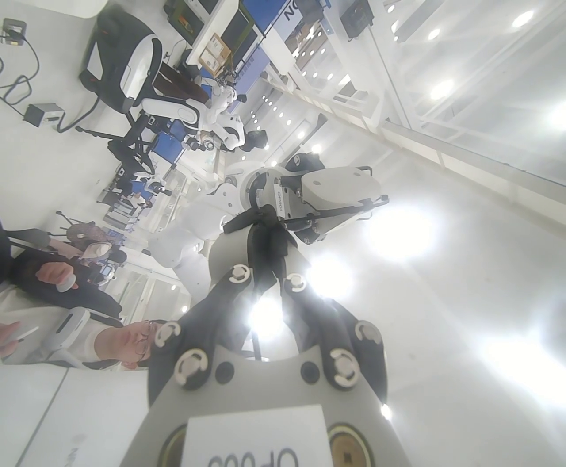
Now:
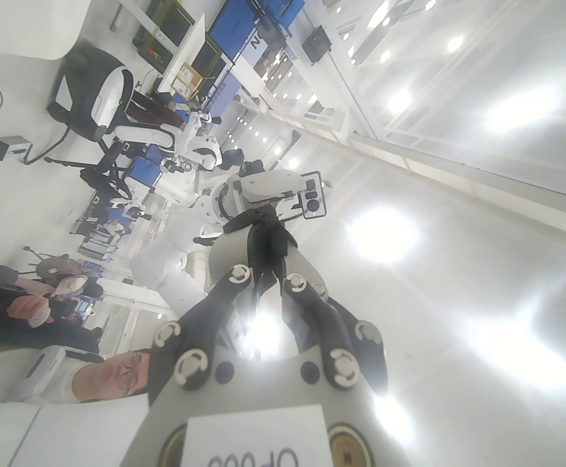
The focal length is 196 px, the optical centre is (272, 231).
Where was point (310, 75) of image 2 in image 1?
[346, 52]
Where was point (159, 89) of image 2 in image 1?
[187, 61]
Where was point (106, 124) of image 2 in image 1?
[134, 96]
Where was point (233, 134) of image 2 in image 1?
[257, 114]
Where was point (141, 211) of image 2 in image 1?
[162, 186]
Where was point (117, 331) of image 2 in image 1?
[135, 296]
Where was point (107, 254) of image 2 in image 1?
[129, 224]
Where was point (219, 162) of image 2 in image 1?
[242, 142]
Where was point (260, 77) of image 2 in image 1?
[290, 52]
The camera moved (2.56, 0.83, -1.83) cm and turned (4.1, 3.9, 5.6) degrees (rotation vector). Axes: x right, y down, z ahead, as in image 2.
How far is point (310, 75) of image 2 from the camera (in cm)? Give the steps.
Match in image 1: (346, 52)
Lens distortion: small
With the camera's turn undone = (346, 52) rotated by (-4.1, -3.9, -5.6) degrees = (312, 74)
Parallax in x = 312 − 310 = 2 px, too small to triangulate
Depth ≈ 492.8 cm
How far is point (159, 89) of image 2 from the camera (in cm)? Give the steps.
Match in image 1: (187, 61)
Lens distortion: small
With the camera's turn undone = (187, 61) rotated by (-4.1, -3.9, -5.6) degrees = (161, 88)
Parallax in x = 161 − 159 = 2 px, too small to triangulate
Depth ≈ 142.7 cm
